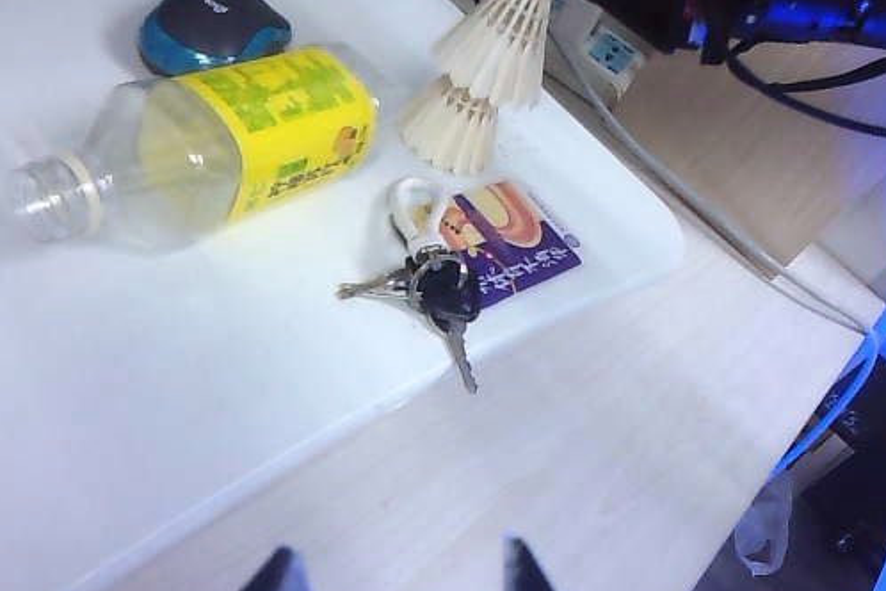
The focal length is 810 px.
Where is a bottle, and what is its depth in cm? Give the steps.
Position in the image: (187, 152)
Endpoints: (12, 192), (373, 122)
Size in the image = sqrt((373 - 12)^2 + (192 - 122)^2) = 368 px
Actual size ≈ 15.3 cm
Distance from the camera = focal length * actual size / size in the image = 810 * 15.3 / 368 = 33.7 cm
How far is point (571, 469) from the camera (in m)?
0.435
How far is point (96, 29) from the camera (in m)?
0.410
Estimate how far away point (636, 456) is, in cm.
46.4
